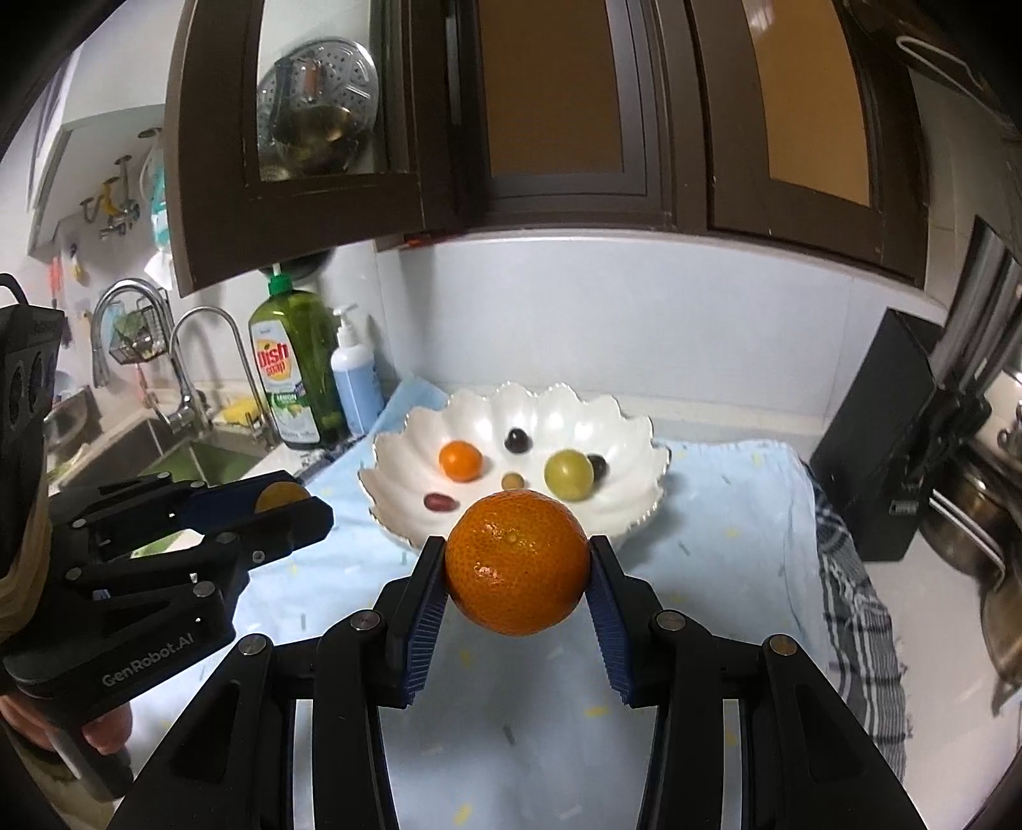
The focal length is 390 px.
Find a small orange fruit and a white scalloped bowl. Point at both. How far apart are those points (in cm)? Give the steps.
Small orange fruit: pixel (516, 557), depth ~ 9.8 cm
White scalloped bowl: pixel (555, 419), depth ~ 45.9 cm
Difference across the image ~ 7.1 cm
Depth difference = 45.9 - 9.8 = 36.1 cm
Distance = sqrt(difference across the image**2 + depth difference**2) = sqrt(7.1**2 + 36.1**2) = 36.8 cm
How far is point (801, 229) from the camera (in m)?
0.336
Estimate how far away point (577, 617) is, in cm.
27.1
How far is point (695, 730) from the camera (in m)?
0.045
